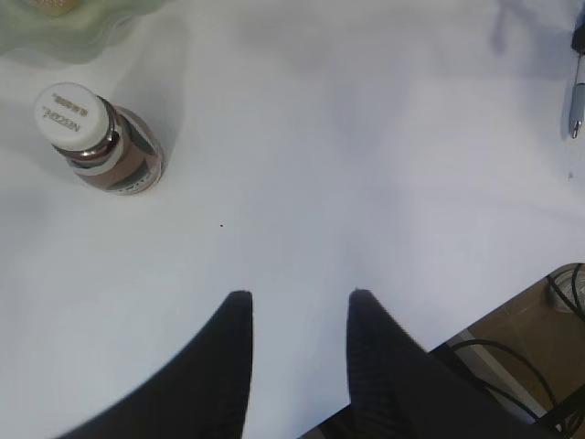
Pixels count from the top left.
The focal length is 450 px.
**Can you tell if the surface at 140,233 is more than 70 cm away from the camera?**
No

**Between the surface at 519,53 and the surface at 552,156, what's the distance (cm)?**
10.8 cm

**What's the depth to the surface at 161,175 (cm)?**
38.1 cm

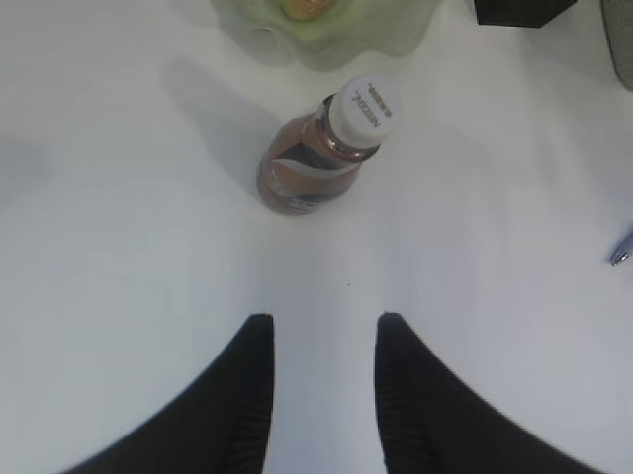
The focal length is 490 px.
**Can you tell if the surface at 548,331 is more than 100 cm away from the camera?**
No

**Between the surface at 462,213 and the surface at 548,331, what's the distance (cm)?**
12.9 cm

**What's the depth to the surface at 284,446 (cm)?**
35.3 cm

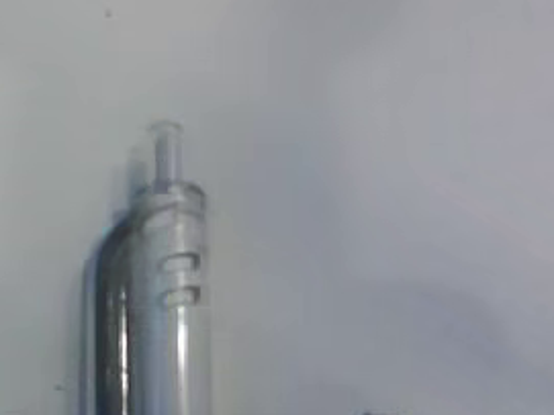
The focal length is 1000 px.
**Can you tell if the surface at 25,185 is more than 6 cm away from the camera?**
Yes

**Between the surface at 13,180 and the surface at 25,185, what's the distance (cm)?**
0.2 cm

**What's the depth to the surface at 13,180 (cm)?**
14.7 cm

